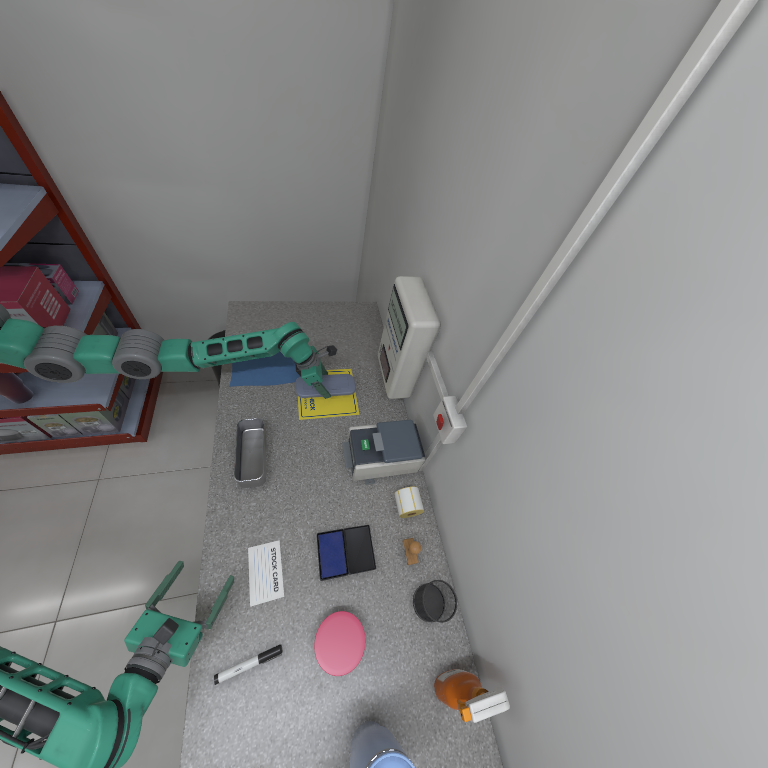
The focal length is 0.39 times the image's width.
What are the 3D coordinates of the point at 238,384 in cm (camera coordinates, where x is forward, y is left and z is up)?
(109.3, 49.2, -0.2)

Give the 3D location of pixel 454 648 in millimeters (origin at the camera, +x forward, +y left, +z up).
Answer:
(773, -168, -632)

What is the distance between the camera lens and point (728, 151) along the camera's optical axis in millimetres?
273

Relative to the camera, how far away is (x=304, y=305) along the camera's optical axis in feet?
4.507

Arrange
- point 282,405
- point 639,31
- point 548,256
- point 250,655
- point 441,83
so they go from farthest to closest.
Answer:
1. point 282,405
2. point 441,83
3. point 250,655
4. point 548,256
5. point 639,31

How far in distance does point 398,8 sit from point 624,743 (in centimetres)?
172.1

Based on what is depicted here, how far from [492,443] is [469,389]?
11.9 centimetres

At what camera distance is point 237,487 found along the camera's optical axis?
0.902 m

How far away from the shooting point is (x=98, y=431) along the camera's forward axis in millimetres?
1669

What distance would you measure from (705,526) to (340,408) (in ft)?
3.025

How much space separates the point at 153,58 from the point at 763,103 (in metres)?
1.521

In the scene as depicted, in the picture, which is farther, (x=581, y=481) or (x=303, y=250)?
(x=303, y=250)

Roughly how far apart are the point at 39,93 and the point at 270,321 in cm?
97.9

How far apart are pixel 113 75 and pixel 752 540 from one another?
179.9 centimetres

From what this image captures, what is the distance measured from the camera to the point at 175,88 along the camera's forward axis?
1.089 metres

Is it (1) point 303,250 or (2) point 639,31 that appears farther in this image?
(1) point 303,250

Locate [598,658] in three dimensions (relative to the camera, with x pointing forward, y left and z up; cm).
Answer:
(43.1, -28.6, -36.6)

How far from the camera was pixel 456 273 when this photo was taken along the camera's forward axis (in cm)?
74.1

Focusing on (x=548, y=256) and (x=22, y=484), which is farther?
(x=22, y=484)

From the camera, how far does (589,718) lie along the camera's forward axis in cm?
45.2

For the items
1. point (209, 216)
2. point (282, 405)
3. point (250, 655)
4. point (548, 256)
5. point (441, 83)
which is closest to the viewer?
point (548, 256)

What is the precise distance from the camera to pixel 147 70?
1.043m

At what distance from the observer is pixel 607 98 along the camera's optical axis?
1.221 feet
